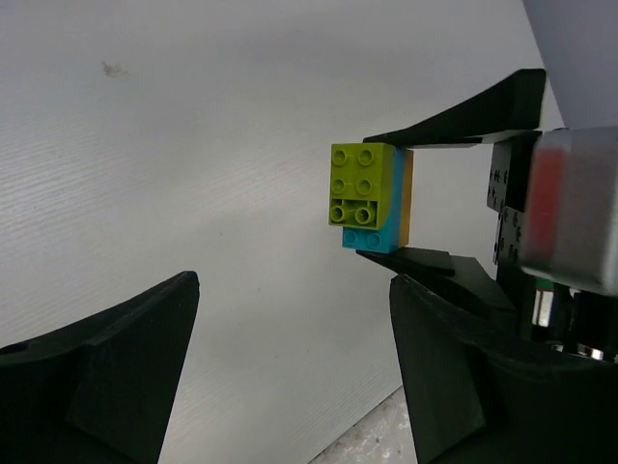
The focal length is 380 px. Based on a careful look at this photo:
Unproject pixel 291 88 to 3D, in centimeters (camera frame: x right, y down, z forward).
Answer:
(-1.5, -16.3, 41.1)

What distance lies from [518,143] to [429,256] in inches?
3.13

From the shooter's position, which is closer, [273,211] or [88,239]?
[88,239]

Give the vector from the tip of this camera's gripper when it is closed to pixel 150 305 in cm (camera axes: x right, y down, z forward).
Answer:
(-3.8, 0.2, -4.4)

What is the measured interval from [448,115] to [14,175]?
330 millimetres

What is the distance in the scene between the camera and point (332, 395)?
416 mm

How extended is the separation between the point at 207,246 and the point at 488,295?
0.264 meters

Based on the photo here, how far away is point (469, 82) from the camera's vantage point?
1.730ft

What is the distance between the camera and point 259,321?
385mm

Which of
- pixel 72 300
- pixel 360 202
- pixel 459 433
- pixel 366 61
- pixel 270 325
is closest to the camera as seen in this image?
pixel 459 433

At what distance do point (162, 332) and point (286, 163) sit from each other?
0.312 meters

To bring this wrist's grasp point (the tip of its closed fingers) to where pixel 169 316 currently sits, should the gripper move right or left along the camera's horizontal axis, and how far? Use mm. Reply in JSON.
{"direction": "left", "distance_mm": 37}

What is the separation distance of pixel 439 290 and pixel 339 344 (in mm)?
245

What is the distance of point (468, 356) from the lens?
3.02 inches

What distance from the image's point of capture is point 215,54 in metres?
0.378

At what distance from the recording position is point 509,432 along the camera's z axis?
64 millimetres

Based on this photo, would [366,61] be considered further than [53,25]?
Yes

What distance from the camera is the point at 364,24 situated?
456 mm

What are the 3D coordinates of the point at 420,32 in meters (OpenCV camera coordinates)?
(0.152, -0.271, 0.493)

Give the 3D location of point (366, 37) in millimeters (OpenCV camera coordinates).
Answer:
(75, -244, 456)

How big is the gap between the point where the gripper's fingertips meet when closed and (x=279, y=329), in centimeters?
25.7

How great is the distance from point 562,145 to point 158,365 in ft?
0.417

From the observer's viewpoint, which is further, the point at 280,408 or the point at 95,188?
the point at 280,408

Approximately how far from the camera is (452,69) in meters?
0.515

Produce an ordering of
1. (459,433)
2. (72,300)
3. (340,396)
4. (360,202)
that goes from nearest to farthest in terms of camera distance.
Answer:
(459,433)
(360,202)
(72,300)
(340,396)

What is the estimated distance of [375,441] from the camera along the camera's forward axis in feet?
1.429

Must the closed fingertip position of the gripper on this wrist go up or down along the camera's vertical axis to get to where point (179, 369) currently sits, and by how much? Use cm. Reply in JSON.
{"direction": "down", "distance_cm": 2.8}
